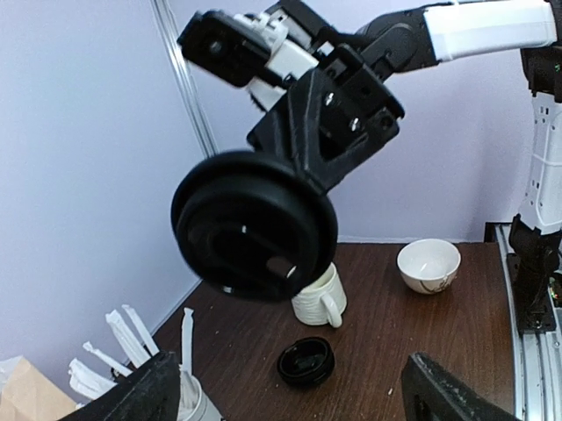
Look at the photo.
Input: I need to know: is pixel x=344, y=139 nearer the camera than pixel x=63, y=365 is? Answer in JSON.
Output: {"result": true}
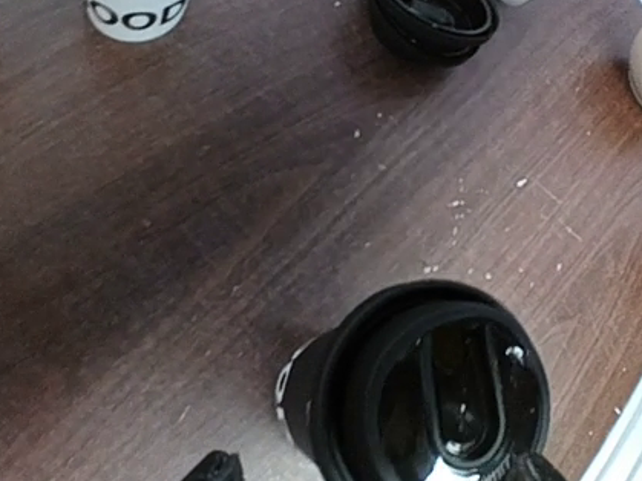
Input: I need to know: is pixel x=278, y=49 nearer the camera than pixel x=515, y=118 is? Answer in JSON.
Output: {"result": true}
